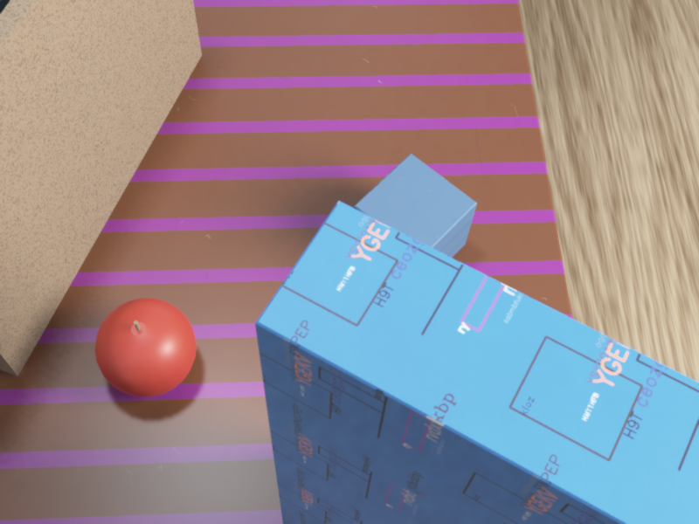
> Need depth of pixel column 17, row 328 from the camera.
608 mm
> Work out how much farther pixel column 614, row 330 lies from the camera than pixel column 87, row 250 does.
704 mm
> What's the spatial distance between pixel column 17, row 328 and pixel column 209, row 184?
181 mm
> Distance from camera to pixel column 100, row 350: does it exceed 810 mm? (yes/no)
No
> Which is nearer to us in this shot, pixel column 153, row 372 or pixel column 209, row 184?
Pixel column 153, row 372
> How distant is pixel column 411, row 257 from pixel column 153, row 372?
306 mm
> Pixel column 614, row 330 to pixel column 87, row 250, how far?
920 mm
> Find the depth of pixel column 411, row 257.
325 mm
